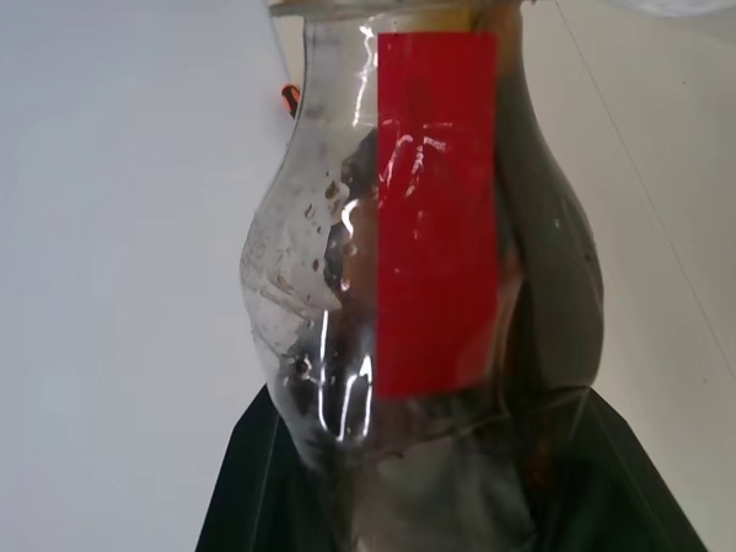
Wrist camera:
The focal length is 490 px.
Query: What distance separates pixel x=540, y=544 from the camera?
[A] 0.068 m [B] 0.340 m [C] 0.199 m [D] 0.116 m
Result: A
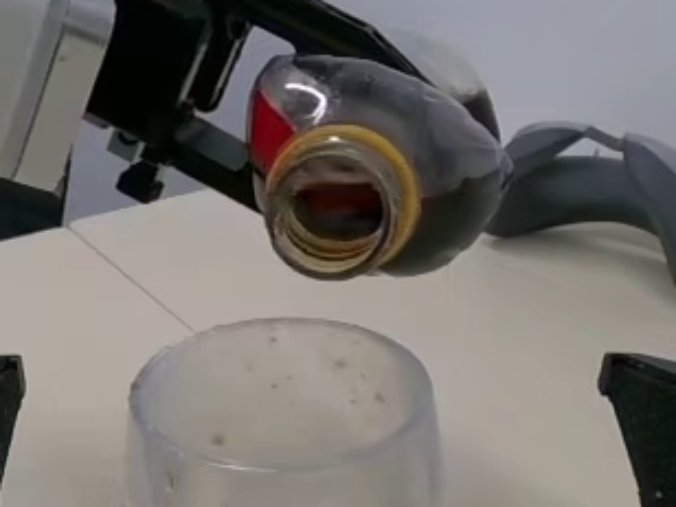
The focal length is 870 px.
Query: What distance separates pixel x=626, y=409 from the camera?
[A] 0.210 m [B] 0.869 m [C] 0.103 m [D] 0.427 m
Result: C
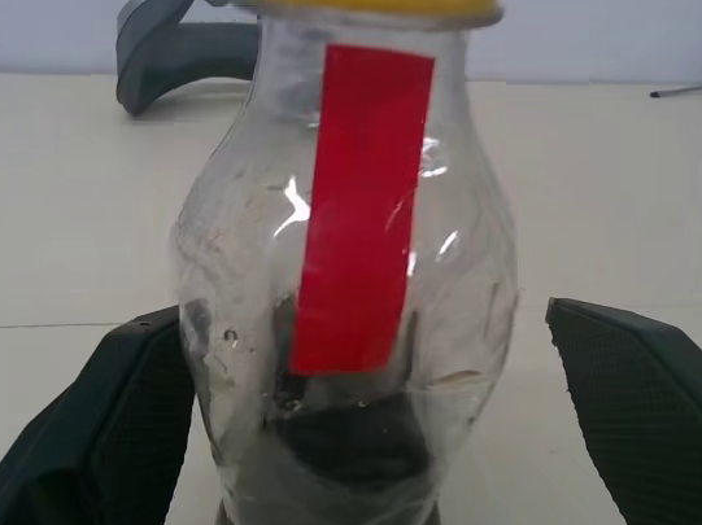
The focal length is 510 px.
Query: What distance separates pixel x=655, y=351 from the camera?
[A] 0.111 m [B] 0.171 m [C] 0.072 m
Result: C
